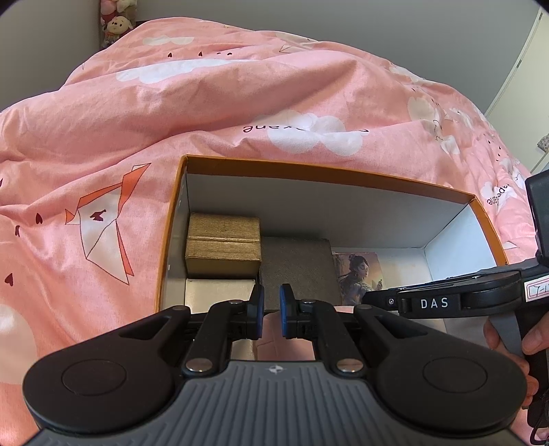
The grey box near (295,268) is how far from the spot at pixel (332,194)? Report lengths in inches.
The actual distance between the spot at pixel (332,194) and the grey box near (295,268) is close to 2.9 inches.

Tell me the distance from the viewpoint to the spot at pixel (371,84). Report lengths in inches.
The photo places the spot at pixel (371,84) at a depth of 14.2 inches.

How far off is the spot at pixel (469,266) from the spot at pixel (301,77)? Report lengths in inches.
Straight-line distance, the spot at pixel (301,77) to the spot at pixel (469,266): 13.4 inches.

Camera-to-pink duvet near (172,113) range? Report lengths in inches.
Measured from the camera, the pink duvet near (172,113) is 11.0 inches away.

Point to the gold box.
(223,249)

